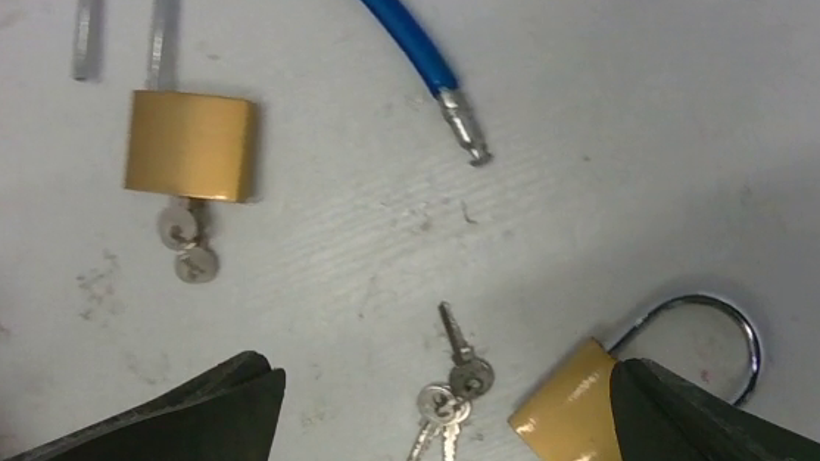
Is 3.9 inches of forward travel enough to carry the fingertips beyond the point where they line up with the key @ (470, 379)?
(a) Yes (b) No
(a) Yes
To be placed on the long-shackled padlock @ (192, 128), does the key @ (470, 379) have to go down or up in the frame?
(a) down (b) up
(b) up
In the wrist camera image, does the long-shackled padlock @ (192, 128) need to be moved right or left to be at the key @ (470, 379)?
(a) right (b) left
(a) right
